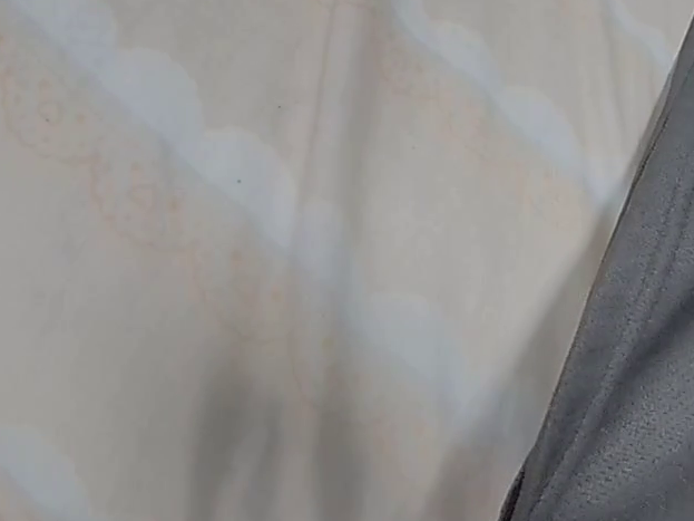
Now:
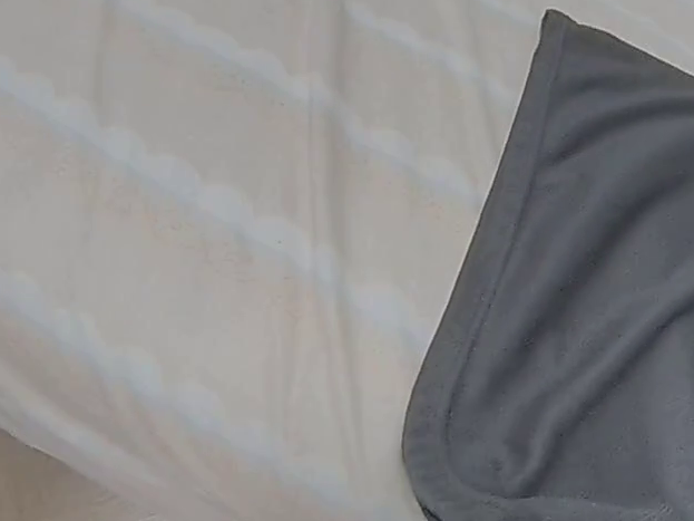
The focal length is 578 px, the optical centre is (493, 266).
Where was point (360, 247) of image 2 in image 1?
[386, 218]
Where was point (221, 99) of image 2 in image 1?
out of view
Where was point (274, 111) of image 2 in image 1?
out of view
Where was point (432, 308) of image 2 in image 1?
[494, 353]
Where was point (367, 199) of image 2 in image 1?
[411, 132]
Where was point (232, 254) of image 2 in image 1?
[143, 189]
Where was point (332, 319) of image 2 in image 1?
[313, 352]
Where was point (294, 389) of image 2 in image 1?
[219, 480]
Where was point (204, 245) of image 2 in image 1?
[95, 162]
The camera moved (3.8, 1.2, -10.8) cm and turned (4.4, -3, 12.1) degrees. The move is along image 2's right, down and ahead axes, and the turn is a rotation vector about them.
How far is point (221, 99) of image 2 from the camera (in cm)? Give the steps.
Match in image 1: out of view, so can't triangulate
Depth ≈ 24.7 cm
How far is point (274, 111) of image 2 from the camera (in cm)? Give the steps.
Match in image 1: out of view, so can't triangulate
Depth ≈ 25.4 cm
